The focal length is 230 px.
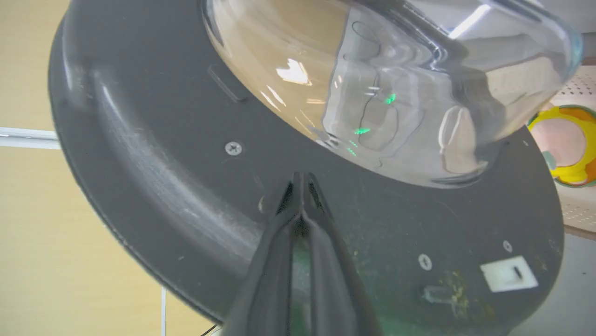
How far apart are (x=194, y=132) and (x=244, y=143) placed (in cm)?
2.8

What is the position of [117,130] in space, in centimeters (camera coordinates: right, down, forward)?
(-9.2, -1.8, 11.5)

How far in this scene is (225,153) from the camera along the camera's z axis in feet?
0.409

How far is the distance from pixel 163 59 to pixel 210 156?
0.074m

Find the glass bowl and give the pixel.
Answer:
[395, 92]

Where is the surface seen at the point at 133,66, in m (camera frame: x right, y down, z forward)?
(-0.097, -0.059, 0.132)

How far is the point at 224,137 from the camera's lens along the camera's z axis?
0.428 feet

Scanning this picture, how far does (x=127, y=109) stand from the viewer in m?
0.119

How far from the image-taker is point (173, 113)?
127 millimetres

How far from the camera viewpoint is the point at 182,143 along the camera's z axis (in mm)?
119

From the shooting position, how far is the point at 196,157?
0.118 metres

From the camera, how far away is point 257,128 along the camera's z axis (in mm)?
140

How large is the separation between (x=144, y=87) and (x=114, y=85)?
0.048 feet

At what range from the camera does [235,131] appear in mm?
135
